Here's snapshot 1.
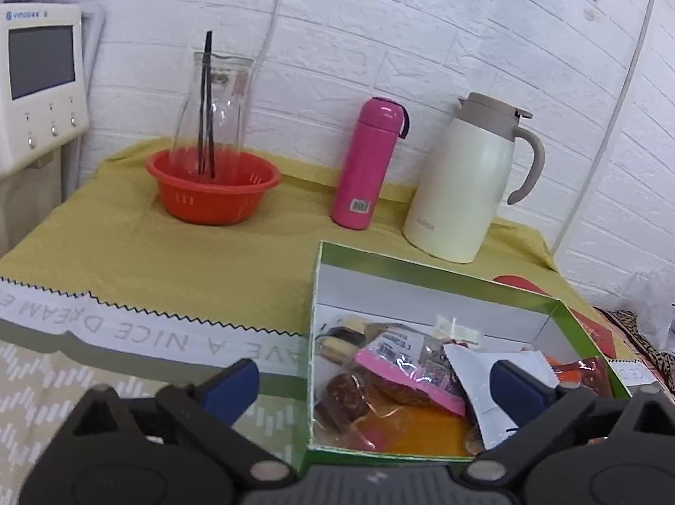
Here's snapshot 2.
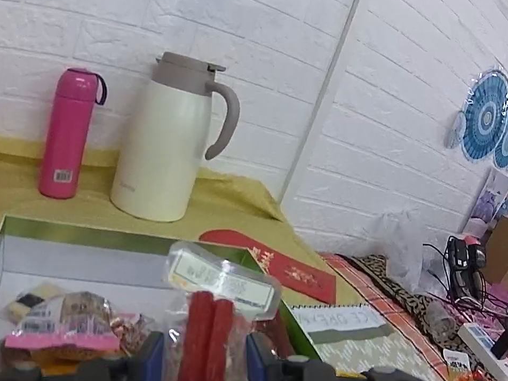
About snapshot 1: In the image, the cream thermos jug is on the right.
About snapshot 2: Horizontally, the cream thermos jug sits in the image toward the left.
